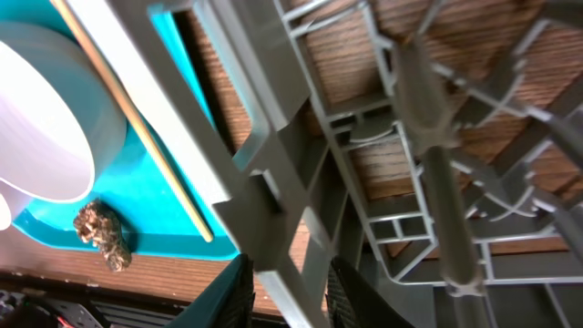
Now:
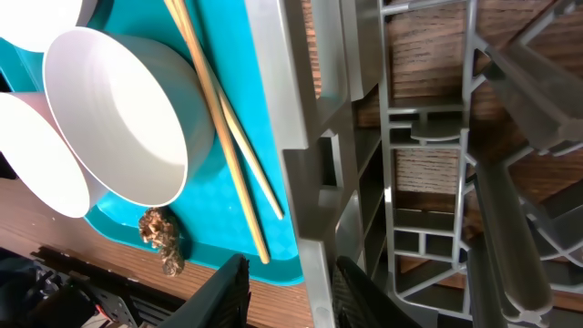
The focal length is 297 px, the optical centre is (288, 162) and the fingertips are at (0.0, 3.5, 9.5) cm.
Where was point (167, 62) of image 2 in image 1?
[51, 47]
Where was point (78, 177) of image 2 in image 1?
out of view
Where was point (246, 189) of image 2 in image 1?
[173, 172]
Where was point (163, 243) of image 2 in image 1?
[103, 240]
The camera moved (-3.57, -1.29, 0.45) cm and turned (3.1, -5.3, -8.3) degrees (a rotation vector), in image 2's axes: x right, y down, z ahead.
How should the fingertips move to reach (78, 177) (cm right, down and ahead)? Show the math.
Same point in image 1: out of view, so can't triangulate
Estimated depth ≈ 23.6 cm
Right of the camera ≈ -16.9 cm
Down from the camera ≈ 1.2 cm
From the fingertips = (right, down, depth) - fingertips = (-16.9, 1.2, 23.6) - (0.0, 3.5, 9.5) = (-16.9, -2.3, 14.1) cm
Would closing now pinch that exact spot? no
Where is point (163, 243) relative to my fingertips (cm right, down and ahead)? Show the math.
Same point in image 1: (103, 240)
Lens distortion: small
With the camera's turn undone = (103, 240) rotated by (-3.1, 5.3, 8.3) degrees = (127, 228)
Disparity in x = 127 - 163 = -36 px
Pixels from centre = 127 - 288 = -161 px
Depth = (focal length × move right - pixels from centre × move ahead) / disparity = (297 × (-3.57) - (-161) × 0.45) / (-36) = (-1060.29 - (-72.45)) / (-36) = -987.84 / (-36) = 27.4 cm
Right of the camera ≈ -11.7 cm
Down from the camera ≈ 7.5 cm
From the fingertips = (right, down, depth) - fingertips = (-11.7, 7.5, 27.4) - (0.0, 3.5, 9.5) = (-11.7, 4.0, 17.9) cm
Would closing now pinch that exact spot? no
